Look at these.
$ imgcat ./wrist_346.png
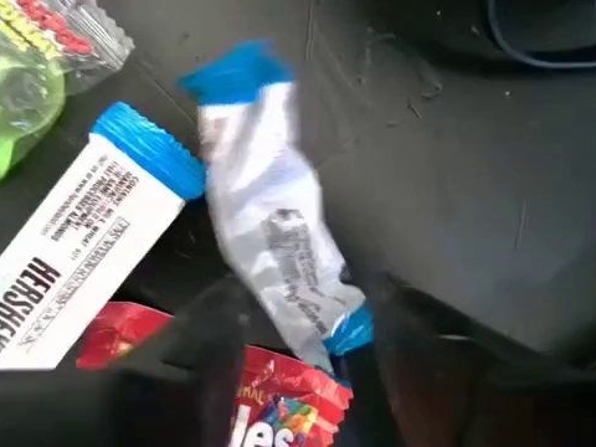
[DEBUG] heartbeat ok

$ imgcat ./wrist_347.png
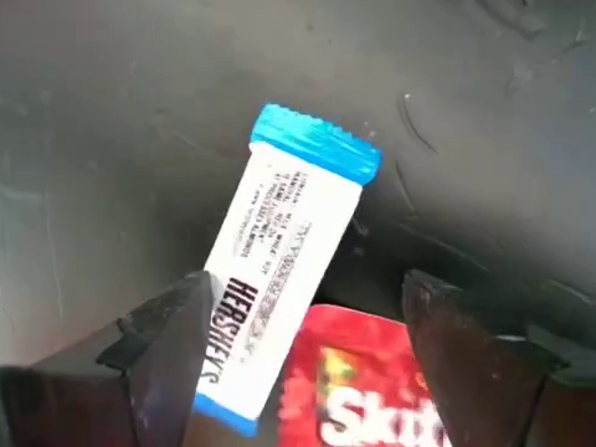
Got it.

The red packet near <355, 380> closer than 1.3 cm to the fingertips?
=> No.
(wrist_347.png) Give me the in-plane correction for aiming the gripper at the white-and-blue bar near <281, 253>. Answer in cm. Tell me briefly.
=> Go 0.8 cm left and 1.1 cm up.
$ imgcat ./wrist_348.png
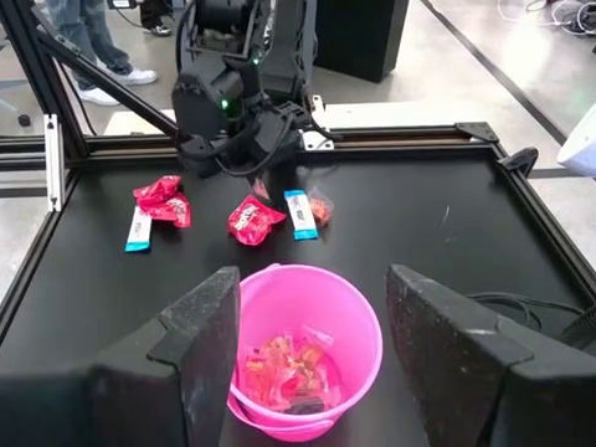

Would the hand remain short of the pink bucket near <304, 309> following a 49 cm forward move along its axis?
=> No.
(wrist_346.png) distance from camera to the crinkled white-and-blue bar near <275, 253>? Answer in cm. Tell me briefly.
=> I'd say 10.0 cm.
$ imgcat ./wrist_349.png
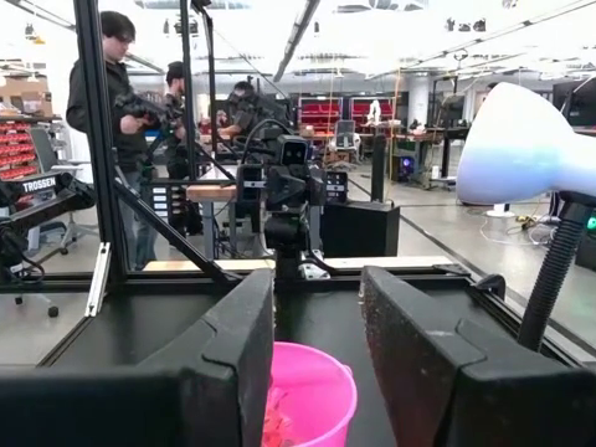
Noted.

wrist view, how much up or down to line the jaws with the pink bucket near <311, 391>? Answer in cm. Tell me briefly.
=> Estimate: 23.6 cm down.
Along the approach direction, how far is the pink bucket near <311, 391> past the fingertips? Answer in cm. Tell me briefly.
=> Approximately 21.0 cm.
